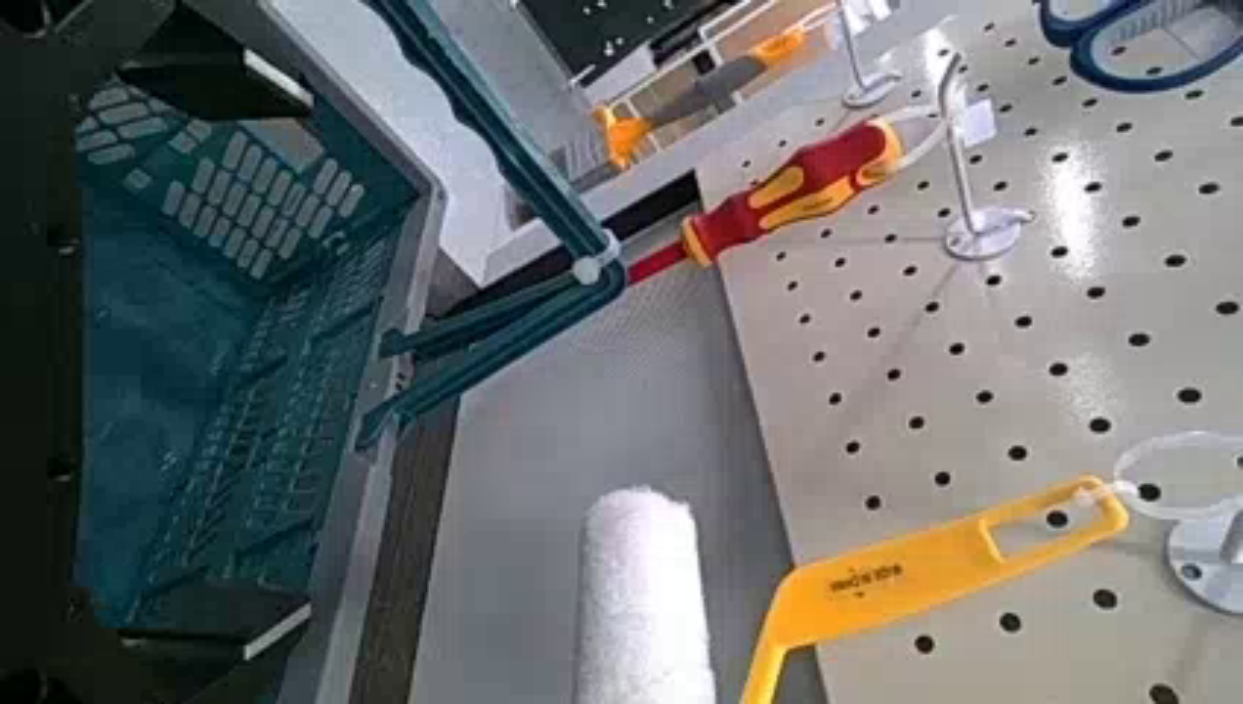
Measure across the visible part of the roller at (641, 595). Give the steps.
Actual size ≈ 3.9 cm
Edges: (581, 595), (702, 595)
Size in the image = 702 - 581 = 121 px
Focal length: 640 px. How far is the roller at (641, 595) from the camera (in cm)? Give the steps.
Depth = focal length * actual size / size in the image = 640 * 3.9 / 121 = 20.6 cm
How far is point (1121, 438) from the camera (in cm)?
22.8
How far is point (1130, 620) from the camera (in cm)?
19.7
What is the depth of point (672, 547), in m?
0.211
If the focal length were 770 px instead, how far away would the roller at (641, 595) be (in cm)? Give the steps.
Depth = focal length * actual size / size in the image = 770 * 3.9 / 121 = 24.8 cm
